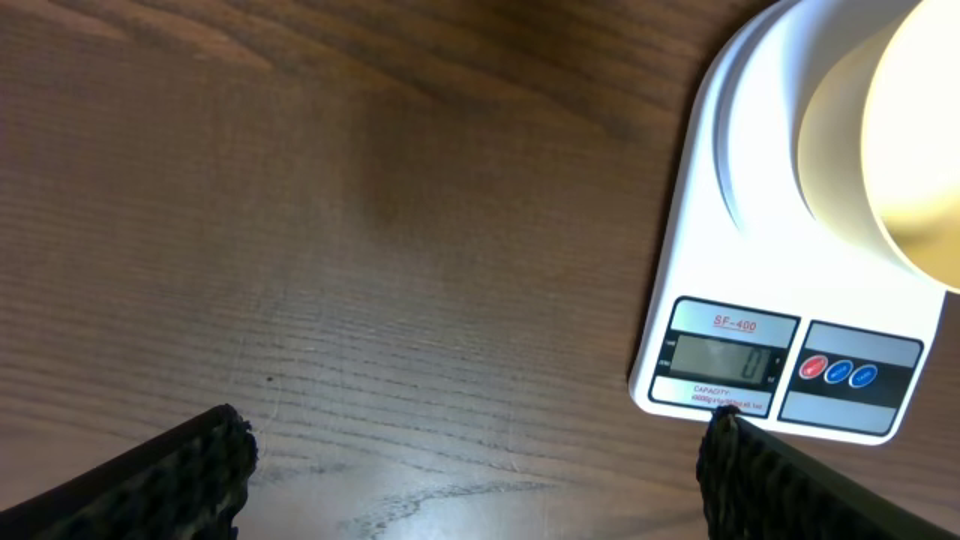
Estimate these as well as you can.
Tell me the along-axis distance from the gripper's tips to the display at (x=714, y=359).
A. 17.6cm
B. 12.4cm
B. 12.4cm
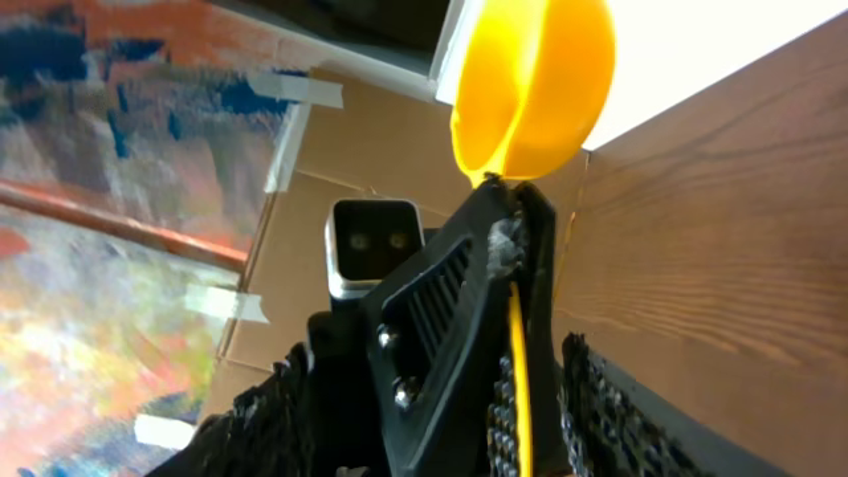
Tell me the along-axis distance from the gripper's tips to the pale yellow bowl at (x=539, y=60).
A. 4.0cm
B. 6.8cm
A. 4.0cm
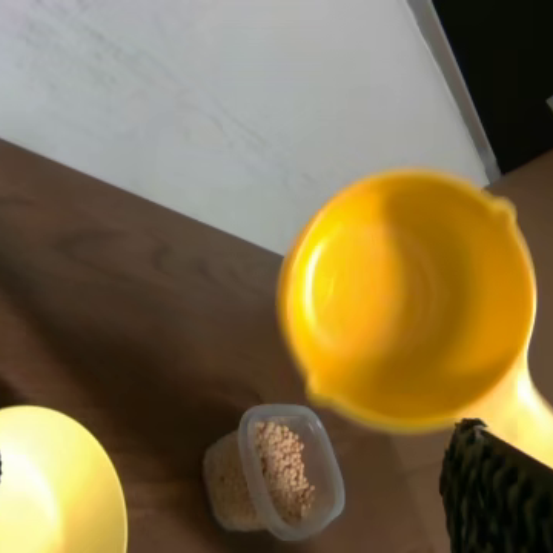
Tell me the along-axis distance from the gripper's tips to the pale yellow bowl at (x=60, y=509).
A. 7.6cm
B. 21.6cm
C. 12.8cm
C. 12.8cm
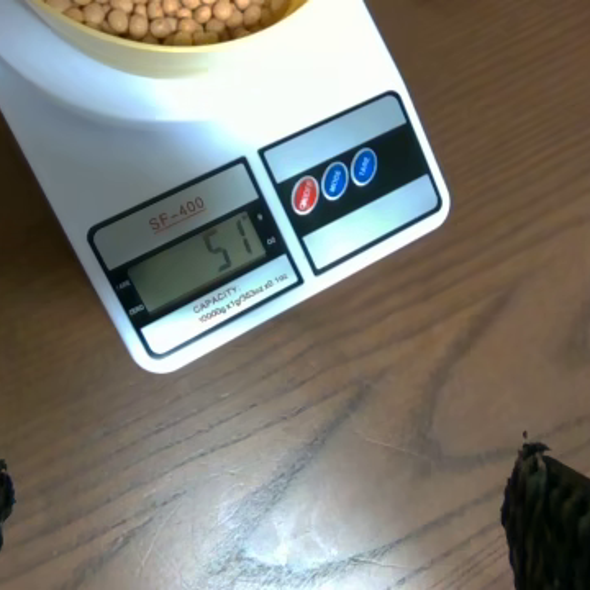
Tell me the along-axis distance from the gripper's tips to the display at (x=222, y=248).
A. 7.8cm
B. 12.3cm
B. 12.3cm
